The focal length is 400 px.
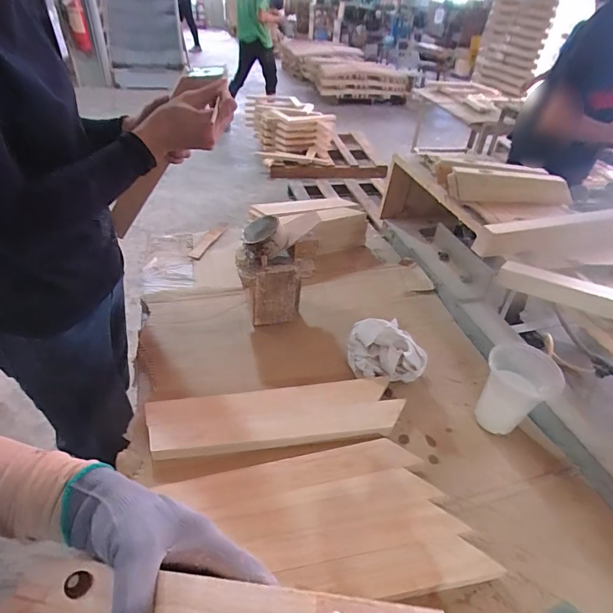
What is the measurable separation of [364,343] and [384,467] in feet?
0.860

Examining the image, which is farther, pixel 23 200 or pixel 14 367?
pixel 14 367

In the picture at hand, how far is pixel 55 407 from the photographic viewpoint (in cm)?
77.2

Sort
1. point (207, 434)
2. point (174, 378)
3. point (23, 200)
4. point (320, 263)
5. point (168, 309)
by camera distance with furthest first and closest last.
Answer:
point (320, 263) > point (168, 309) > point (174, 378) > point (207, 434) > point (23, 200)

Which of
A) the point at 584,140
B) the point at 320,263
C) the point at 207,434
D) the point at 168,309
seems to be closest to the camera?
the point at 207,434

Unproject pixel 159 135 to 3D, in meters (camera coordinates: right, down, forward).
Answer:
(-0.210, -0.246, 0.580)

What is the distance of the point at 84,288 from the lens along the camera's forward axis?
694mm

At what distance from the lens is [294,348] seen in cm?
82.9

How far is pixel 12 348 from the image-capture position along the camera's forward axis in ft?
2.240

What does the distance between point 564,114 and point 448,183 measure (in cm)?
106.3

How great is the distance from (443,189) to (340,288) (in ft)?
1.152

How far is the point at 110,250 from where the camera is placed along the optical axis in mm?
755

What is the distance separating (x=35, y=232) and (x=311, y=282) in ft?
2.035

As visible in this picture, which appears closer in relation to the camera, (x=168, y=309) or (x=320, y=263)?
(x=168, y=309)

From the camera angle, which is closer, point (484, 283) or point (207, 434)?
point (207, 434)

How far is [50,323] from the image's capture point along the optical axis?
0.683m

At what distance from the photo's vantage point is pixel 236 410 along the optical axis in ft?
2.276

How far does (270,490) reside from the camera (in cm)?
59.7

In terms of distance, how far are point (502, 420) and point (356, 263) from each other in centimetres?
57.9

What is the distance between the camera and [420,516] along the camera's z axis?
1.910 ft

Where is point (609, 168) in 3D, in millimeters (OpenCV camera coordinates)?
(1436, -653, 1915)

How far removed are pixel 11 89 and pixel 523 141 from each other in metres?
1.752

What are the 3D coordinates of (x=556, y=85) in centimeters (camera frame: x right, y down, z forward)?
(95.8, -84.7, 154.5)
